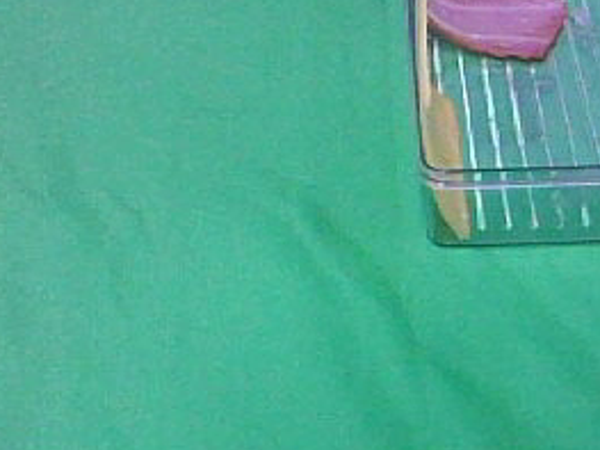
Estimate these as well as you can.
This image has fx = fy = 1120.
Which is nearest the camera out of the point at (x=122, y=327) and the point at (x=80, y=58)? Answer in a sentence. The point at (x=122, y=327) is nearer.
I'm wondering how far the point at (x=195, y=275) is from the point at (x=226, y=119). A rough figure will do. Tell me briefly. Close to 9 centimetres.
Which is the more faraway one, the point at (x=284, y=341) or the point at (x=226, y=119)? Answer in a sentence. It would be the point at (x=226, y=119).
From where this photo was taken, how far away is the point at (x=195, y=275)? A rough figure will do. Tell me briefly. Maybe 46 centimetres.
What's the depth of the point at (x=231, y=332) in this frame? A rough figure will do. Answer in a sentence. It's about 44 centimetres away.
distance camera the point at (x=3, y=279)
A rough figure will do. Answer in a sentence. Its depth is about 46 centimetres.
